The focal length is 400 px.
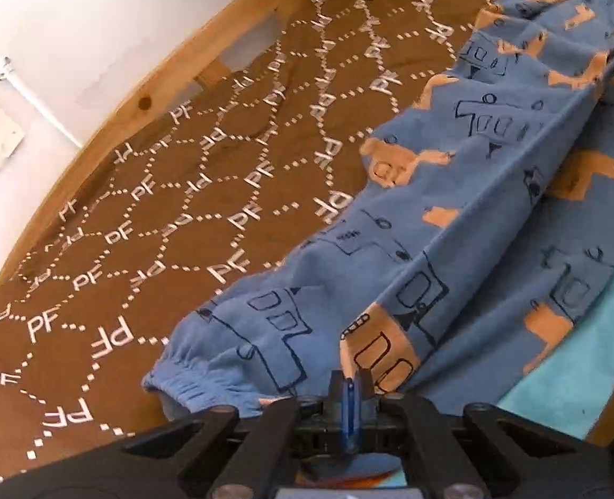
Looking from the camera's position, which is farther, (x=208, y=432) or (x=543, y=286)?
(x=543, y=286)

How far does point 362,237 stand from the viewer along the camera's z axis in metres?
0.25

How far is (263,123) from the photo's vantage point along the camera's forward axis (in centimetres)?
45.2

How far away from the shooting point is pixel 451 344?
171 millimetres

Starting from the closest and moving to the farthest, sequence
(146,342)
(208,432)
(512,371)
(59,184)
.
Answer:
(208,432) < (512,371) < (146,342) < (59,184)

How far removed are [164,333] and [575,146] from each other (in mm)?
294

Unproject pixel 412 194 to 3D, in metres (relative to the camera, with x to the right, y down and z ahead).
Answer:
(0.072, -0.039, 0.264)

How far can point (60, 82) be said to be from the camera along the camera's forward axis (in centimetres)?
46.7

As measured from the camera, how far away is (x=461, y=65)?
1.017 feet

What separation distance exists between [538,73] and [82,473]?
1.190 feet

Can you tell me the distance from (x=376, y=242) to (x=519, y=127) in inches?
5.27

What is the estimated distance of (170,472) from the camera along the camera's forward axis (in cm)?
6.0

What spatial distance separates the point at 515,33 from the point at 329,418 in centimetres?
38.4

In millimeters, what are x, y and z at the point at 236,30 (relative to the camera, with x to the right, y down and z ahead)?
(-118, -342, 541)

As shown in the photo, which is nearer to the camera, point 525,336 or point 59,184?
point 525,336

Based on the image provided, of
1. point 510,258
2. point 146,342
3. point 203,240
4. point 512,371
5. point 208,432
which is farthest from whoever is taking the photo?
point 203,240

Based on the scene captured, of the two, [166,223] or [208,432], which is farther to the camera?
[166,223]

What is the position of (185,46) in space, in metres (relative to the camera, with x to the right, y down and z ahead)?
(-0.184, -0.300, 0.507)

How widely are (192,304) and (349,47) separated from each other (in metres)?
0.36

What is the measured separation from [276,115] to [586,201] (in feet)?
1.19

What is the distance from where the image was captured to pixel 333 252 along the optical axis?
0.773 ft

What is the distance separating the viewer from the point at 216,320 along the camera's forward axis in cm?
20.7

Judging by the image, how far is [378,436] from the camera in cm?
10.0
